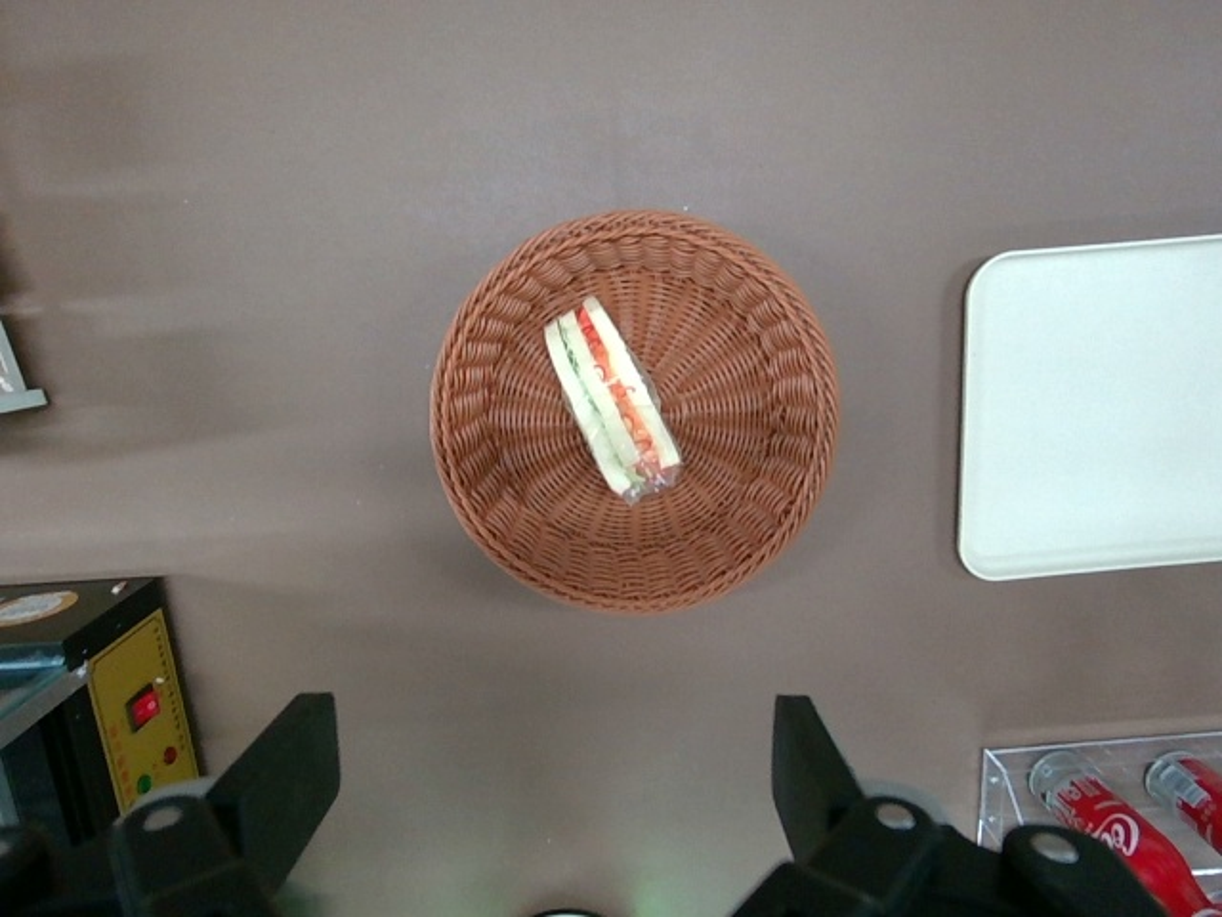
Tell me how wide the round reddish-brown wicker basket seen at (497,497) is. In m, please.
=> Probably around 0.289 metres.
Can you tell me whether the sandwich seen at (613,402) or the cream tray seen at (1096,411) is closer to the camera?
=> The sandwich is nearer.
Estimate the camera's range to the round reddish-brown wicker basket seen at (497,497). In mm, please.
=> Depth: 570 millimetres.
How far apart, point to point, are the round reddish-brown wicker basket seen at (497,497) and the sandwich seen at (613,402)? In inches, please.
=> Roughly 5.6 inches.
